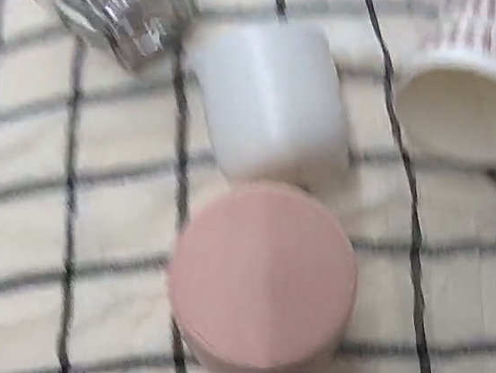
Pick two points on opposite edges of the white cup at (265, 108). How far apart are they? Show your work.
Real size ~ 6.5 cm
Endpoints: (206, 122), (341, 92)
Size in the image = sqrt((341 - 206)**2 + (122 - 92)**2) = 138 px
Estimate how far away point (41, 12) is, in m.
0.324
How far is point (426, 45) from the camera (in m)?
0.245
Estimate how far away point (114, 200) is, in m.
0.288
